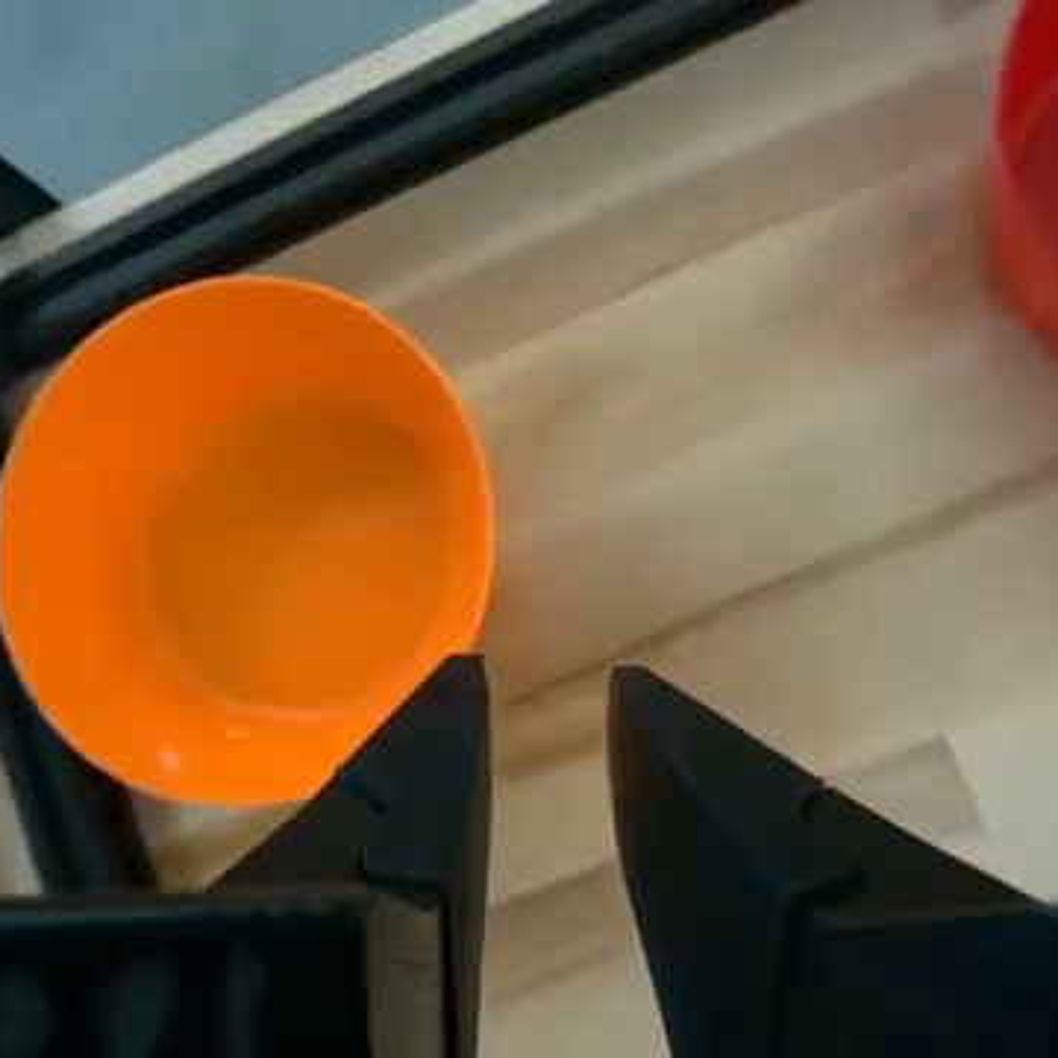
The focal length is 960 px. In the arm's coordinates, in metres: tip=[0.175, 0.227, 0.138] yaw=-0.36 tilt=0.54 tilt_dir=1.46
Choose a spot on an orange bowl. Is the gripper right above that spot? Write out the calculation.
Orange bowl: pixel (242, 536)
Going straight down, the gripper lands at: (591, 710)
Error right in the picture ≈ -0.095 m
Error up in the picture ≈ 0.048 m
Picture right, in the arm's axes = (cos(yaw), sin(yaw)) = (cos(-0.36), sin(-0.36)) = (0.936, -0.352)
Picture up, in the arm's axes = (-sin(yaw), cos(yaw)) = (0.352, 0.936)
Move = error right · picture right + error up · picture up = -0.095 · (0.936, -0.352) + 0.048 · (0.352, 0.936) = (-0.072, 0.078) m
Goal = tip + move = (0.175, 0.227) + (-0.072, 0.078) = (0.103, 0.305) m
Distance to move = √((-0.072)² + 0.078²) = 0.106 m
Lined up (within 0.02 m)? 0.106 ≥ 0.02, so no
